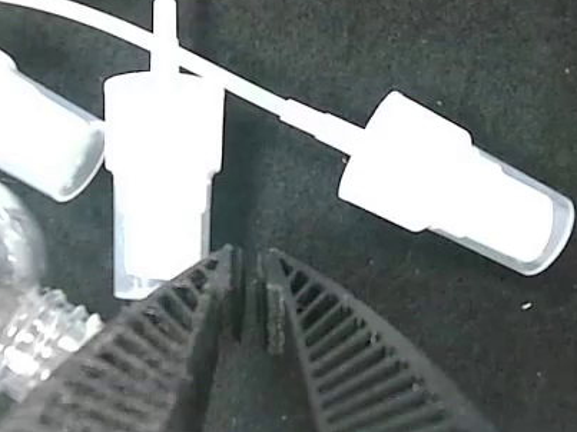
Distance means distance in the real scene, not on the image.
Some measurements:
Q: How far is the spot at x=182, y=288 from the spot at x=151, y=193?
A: 1.9 centimetres
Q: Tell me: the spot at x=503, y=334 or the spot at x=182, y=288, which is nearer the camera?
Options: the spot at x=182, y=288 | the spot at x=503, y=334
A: the spot at x=182, y=288
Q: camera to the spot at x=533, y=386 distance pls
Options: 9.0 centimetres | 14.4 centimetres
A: 14.4 centimetres
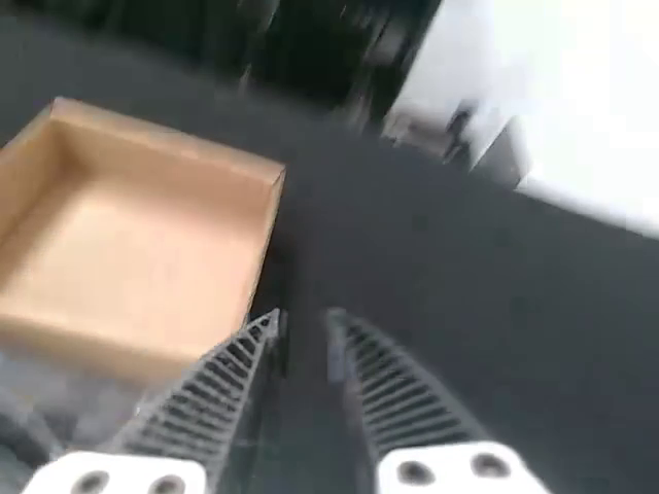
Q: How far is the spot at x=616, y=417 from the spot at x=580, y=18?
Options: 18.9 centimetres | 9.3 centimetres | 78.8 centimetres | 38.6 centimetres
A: 78.8 centimetres
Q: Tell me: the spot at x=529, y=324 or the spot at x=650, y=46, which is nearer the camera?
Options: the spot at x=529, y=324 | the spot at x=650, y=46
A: the spot at x=529, y=324
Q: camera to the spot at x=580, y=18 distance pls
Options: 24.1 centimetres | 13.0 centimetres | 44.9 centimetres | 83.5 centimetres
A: 83.5 centimetres
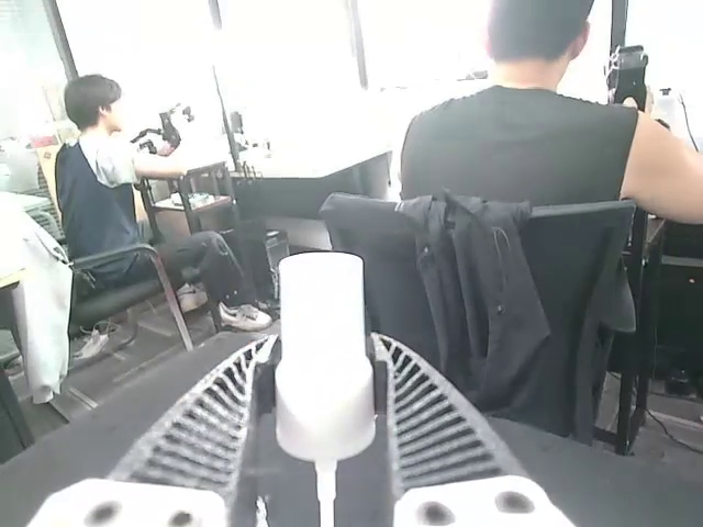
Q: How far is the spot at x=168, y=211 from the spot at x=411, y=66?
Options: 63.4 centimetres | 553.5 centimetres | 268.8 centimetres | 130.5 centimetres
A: 130.5 centimetres
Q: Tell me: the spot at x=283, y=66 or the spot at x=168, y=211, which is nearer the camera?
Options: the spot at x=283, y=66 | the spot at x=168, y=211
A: the spot at x=168, y=211
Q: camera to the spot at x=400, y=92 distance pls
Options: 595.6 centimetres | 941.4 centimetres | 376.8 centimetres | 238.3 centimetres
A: 238.3 centimetres
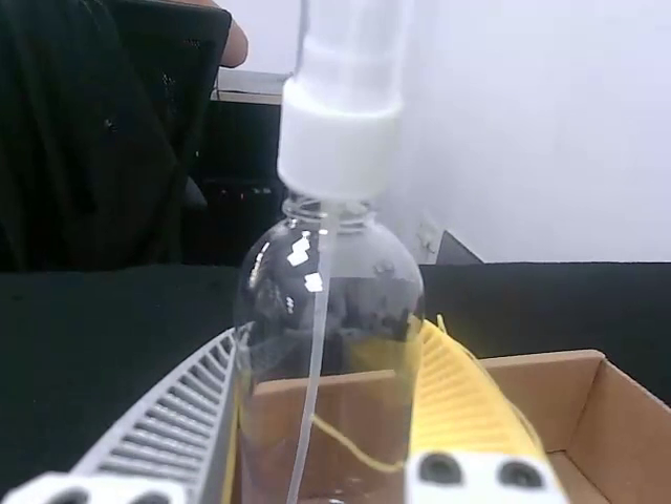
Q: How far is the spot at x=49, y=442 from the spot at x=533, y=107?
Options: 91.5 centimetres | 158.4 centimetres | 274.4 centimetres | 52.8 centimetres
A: 91.5 centimetres
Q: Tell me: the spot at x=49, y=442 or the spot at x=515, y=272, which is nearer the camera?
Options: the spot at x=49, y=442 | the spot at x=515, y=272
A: the spot at x=49, y=442
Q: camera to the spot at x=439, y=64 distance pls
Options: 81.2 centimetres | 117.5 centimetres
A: 117.5 centimetres
